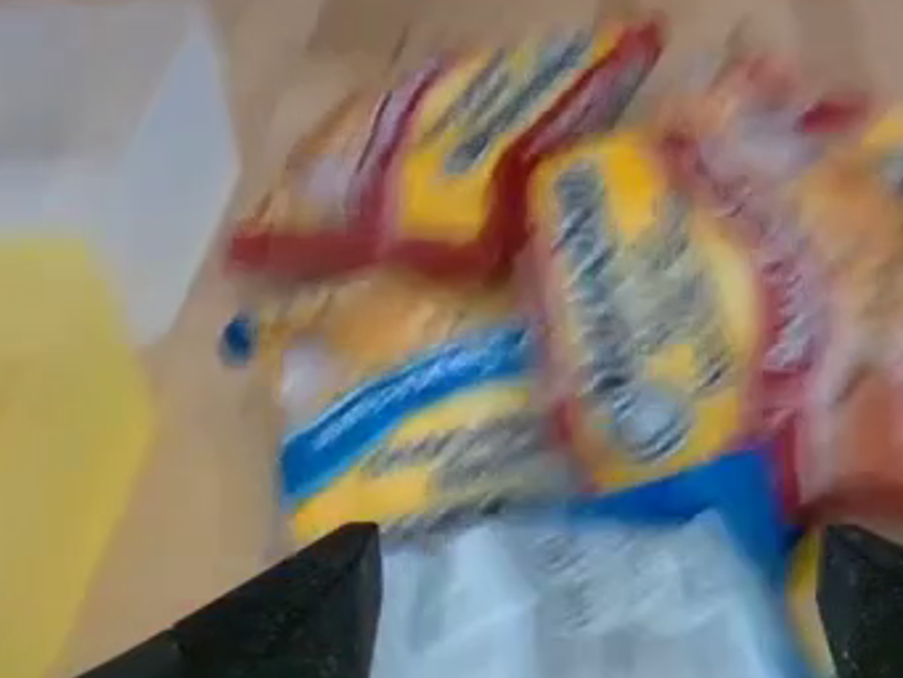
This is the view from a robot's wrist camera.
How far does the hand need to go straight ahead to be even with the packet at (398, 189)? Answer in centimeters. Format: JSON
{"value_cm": 21.1}
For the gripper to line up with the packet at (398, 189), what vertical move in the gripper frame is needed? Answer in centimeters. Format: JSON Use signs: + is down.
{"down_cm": -2.5}
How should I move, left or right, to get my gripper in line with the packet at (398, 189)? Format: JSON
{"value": "left"}
